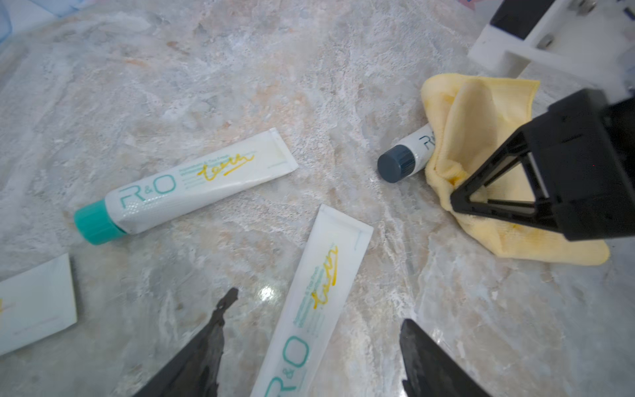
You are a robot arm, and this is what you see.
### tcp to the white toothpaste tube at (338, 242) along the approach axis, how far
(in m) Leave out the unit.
0.084

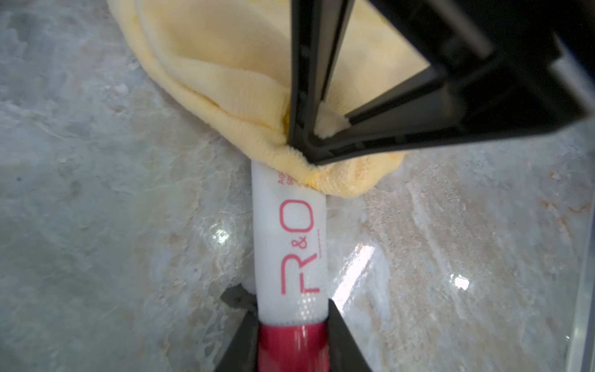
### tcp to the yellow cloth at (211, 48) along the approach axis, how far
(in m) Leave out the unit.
0.055

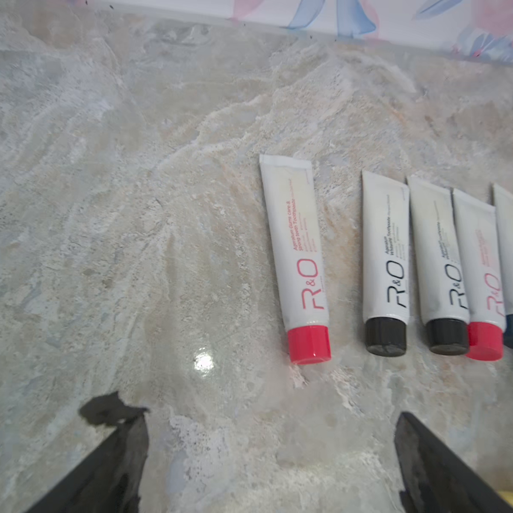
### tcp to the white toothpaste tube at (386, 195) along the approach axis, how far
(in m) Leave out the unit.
0.194

